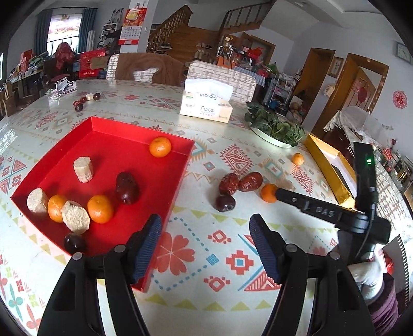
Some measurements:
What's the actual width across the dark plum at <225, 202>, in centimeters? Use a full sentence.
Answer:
Measured across, the dark plum at <225, 202> comes to 2.9 cm.
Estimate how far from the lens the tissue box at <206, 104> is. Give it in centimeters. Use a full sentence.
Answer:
From the lens, the tissue box at <206, 104> is about 38.9 cm away.
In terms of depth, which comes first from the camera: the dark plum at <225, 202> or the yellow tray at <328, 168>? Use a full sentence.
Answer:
The nearer to the camera, of the dark plum at <225, 202> and the yellow tray at <328, 168>, is the dark plum.
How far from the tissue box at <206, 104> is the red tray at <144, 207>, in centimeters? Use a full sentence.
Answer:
The distance separating the red tray at <144, 207> and the tissue box at <206, 104> is roughly 30.8 cm.
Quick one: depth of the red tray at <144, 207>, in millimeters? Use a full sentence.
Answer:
The red tray at <144, 207> is at a depth of 194 mm.
